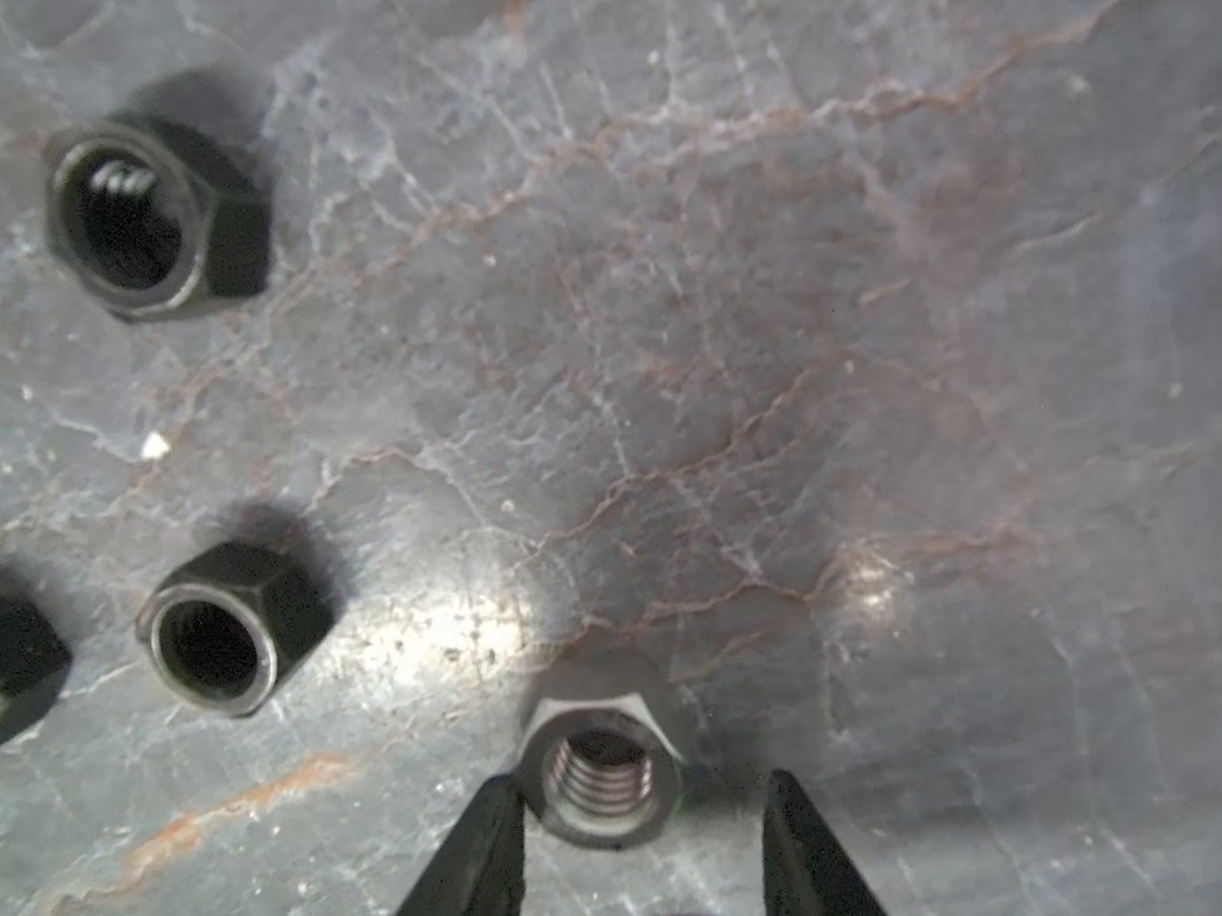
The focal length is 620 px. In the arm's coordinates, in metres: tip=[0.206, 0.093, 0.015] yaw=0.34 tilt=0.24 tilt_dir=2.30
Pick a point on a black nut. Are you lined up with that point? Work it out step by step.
Black nut: at (192, 234)
Spot straight below the gripper: (636, 819)
Error right in the picture ≈ -0.051 m
Error up in the picture ≈ 0.080 m
Picture right, in the arm's axes = (cos(yaw), sin(yaw)) = (cos(0.34), sin(0.34)) = (0.943, 0.333)
Picture up, in the arm's axes = (-sin(yaw), cos(yaw)) = (-0.333, 0.943)
Move = error right × picture right + error up × picture up = -0.051 × (0.943, 0.333) + 0.080 × (-0.333, 0.943) = (-0.075, 0.058) m
Target = tip + move = (0.206, 0.093) + (-0.075, 0.058) = (0.131, 0.151) m
Length of the move = √((-0.075)² + 0.058²) = 0.095 m
Lined up (within 0.02 m)? 0.095 ≥ 0.02, so no
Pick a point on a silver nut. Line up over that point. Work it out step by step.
Silver nut: at (606, 726)
Spot straight below the gripper: (636, 819)
Error right in the picture ≈ -0.004 m
Error up in the picture ≈ 0.017 m
Picture right, in the arm's axes = (cos(yaw), sin(yaw)) = (cos(0.34), sin(0.34)) = (0.943, 0.333)
Picture up, in the arm's axes = (-sin(yaw), cos(yaw)) = (-0.333, 0.943)
Move = error right × picture right + error up × picture up = -0.004 × (0.943, 0.333) + 0.017 × (-0.333, 0.943) = (-0.009, 0.015) m
Target = tip + move = (0.206, 0.093) + (-0.009, 0.015) = (0.197, 0.108) m
Length of the move = √((-0.009)² + 0.015²) = 0.017 m
Lined up before moving (within 0.02 m)? 0.017 < 0.02, so yes
